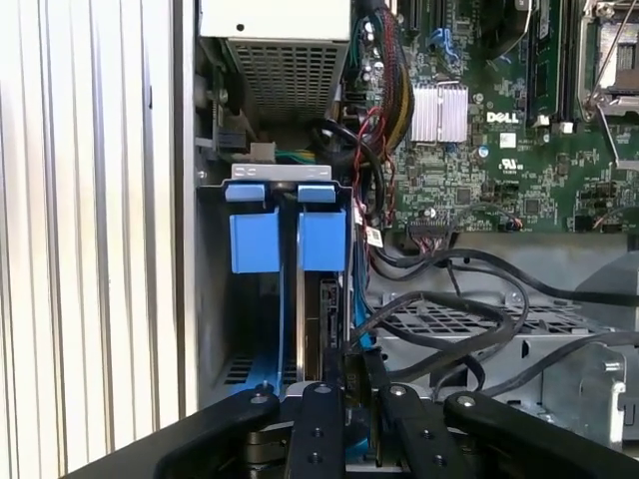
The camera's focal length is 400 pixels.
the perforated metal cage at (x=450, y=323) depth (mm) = 272
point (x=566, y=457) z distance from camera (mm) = 76
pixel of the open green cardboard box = open green cardboard box not visible
